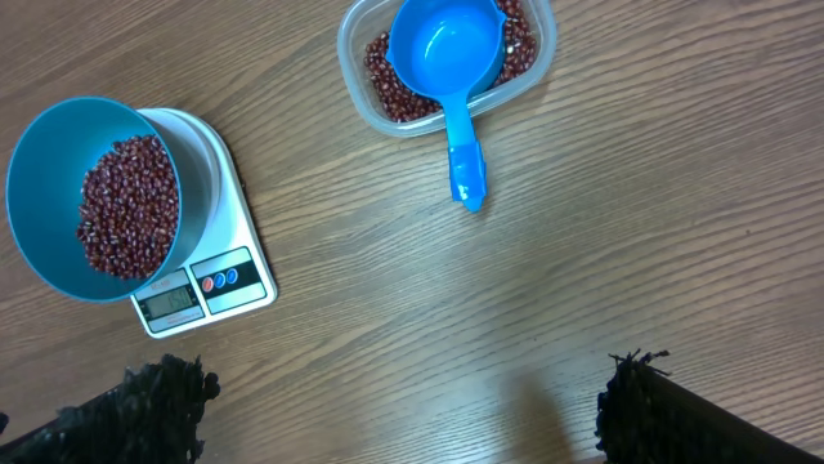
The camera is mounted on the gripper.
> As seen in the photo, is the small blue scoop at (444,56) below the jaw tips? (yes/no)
No.
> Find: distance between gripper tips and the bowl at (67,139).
Something like 42.4 centimeters.
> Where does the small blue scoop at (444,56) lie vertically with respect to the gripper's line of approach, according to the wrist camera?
Offset is 5.9 centimeters up.
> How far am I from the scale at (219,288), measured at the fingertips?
Estimated at 37.3 centimeters.
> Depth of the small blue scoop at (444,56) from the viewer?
Somewhere near 35.1 centimeters.
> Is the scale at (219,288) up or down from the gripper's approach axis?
It's down in the gripper's frame.
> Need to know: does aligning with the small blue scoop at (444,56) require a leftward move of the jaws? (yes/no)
No
